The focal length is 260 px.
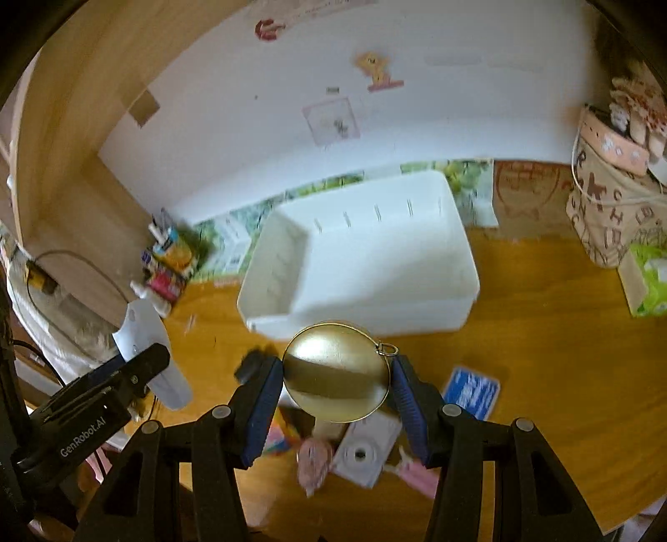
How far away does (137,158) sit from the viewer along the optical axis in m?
0.384

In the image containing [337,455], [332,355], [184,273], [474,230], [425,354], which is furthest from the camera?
[184,273]

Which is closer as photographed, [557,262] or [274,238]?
[557,262]

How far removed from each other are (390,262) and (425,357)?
0.540 feet

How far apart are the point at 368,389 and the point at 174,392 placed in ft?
0.462

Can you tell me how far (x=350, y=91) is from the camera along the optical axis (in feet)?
0.900

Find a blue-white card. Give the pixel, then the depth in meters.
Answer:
[471, 392], 0.230 meters

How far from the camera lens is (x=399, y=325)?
0.296m

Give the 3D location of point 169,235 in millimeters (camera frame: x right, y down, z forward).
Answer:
(-409, -145, 518)

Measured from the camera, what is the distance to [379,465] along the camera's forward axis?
0.764 ft

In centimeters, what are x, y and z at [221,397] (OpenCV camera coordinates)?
(-19.5, 17.1, 37.7)

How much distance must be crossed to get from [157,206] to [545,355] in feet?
2.710

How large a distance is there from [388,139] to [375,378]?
0.354m

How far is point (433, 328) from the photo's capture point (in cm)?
29.9

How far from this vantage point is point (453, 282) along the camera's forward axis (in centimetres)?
33.8

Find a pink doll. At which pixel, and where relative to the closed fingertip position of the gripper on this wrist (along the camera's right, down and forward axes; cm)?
[315, 463], offset (-2.8, 16.4, 13.0)

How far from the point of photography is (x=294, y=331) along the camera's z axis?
0.345 metres

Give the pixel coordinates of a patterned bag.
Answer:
[609,204]

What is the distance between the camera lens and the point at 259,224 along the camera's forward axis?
0.536m

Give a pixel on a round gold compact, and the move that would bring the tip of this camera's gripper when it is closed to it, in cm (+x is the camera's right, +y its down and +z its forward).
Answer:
(337, 377), offset (-0.1, 0.2, -1.4)

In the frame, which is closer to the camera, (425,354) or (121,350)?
(121,350)
